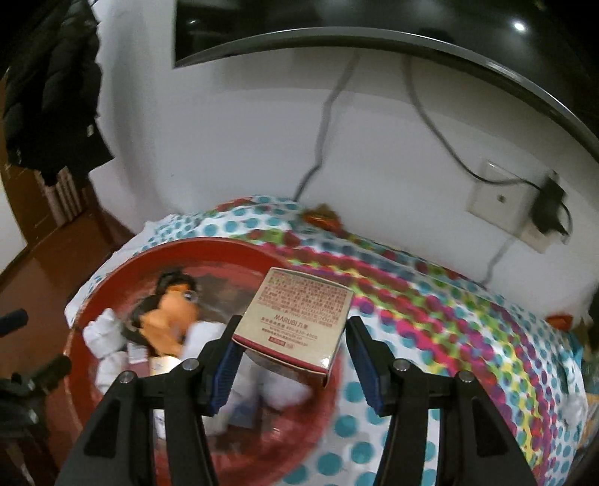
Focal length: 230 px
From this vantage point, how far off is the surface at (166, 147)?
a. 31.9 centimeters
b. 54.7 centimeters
b
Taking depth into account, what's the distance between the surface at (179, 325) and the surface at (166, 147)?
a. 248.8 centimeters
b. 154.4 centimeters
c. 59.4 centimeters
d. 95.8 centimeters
c
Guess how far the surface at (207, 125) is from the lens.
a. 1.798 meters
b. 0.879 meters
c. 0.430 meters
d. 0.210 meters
c
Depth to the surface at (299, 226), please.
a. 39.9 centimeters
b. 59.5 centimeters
a
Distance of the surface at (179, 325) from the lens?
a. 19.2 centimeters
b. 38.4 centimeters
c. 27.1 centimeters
a
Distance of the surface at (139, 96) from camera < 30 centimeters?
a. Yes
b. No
b
